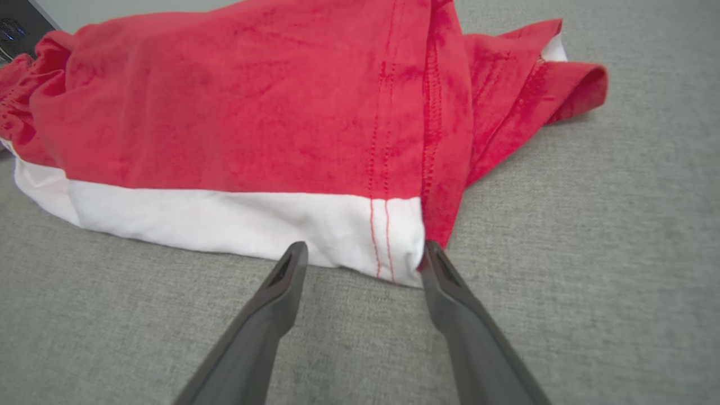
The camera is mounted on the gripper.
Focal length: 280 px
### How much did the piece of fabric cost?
Can't tell from the photo

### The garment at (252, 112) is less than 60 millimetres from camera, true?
nope

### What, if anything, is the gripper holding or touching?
Possibly the cloth's edge; no clear grip

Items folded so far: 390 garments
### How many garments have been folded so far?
390 garments

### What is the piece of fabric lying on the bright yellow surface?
The surface is grey, not bright yellow, and the fabric on it looks like a red and white garment.

